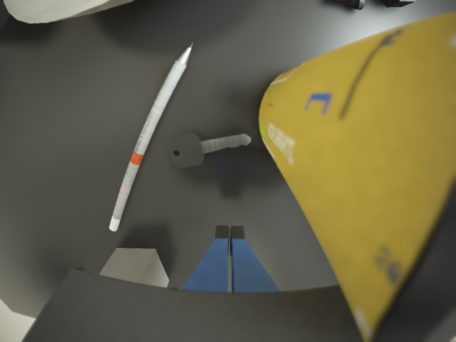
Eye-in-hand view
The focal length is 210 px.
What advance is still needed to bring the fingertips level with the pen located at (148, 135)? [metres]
0.019 m
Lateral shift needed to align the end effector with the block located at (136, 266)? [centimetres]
7.0 cm left
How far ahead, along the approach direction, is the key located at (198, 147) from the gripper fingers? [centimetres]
2.1 cm
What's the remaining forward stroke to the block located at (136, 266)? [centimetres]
0.6 cm
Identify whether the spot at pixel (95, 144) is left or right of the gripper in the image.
Left
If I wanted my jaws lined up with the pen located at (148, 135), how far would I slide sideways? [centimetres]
4.9 cm left
